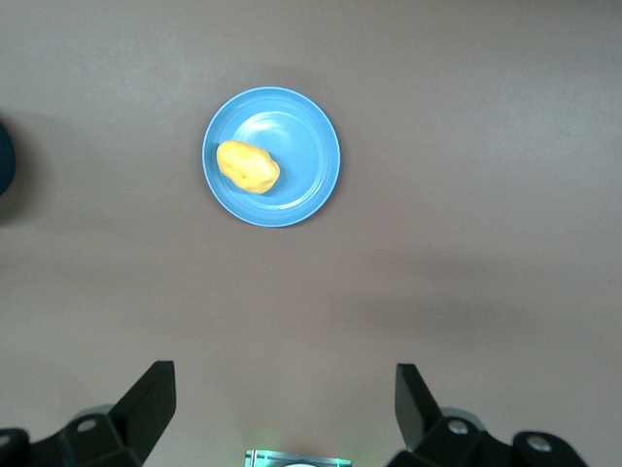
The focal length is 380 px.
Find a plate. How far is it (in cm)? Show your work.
Pixel: (279, 121)
Opposite edges: (271, 87), (271, 226)
Size in the image = 226 - 87 = 139 px
Actual size ≈ 19.8 cm
Distance from the camera = focal length · actual size / size in the image = 380 · 19.8 / 139 = 54.1 cm
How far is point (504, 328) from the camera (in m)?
0.624
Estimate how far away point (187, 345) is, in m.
0.631
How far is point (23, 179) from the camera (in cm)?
57.1
